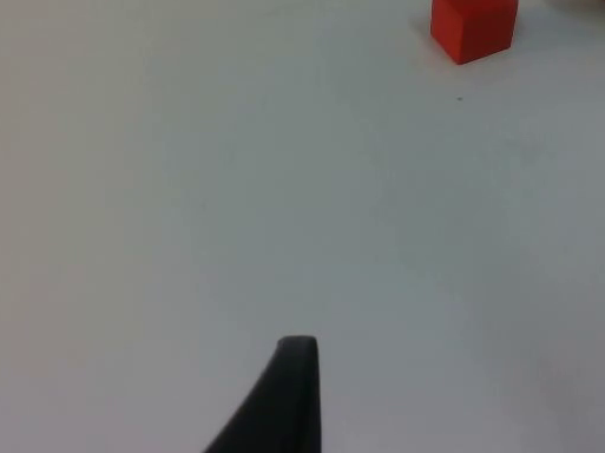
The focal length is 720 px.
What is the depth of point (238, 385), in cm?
40.9
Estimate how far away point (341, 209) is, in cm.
48.9
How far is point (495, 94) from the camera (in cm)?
55.6
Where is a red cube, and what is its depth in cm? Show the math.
Location: (474, 10)
Edge pixels: (430, 30), (517, 1)
Size in the image = √((517 - 430)² + (30 - 1)²) = 92 px
Physical size ≈ 7.4 cm
Depth = focal length × physical size / size in the image = 720 × 7.4 / 92 = 57.9 cm
